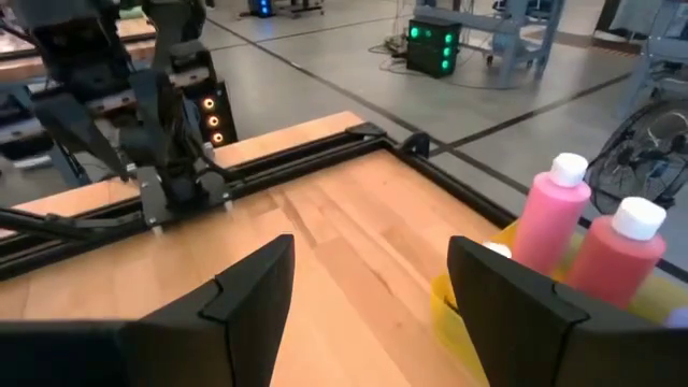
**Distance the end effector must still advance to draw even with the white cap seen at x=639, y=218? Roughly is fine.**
The forward distance from the fingertips along the approach axis to the white cap seen at x=639, y=218 is 14 centimeters.

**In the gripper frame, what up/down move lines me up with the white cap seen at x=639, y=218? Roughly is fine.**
The gripper's vertical error to the white cap seen at x=639, y=218, expressed in its own frame, is 6 centimeters down.

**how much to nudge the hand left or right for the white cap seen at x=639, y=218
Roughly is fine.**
Laterally, the white cap seen at x=639, y=218 lies away from the gripper tips by 21 centimeters to the right.

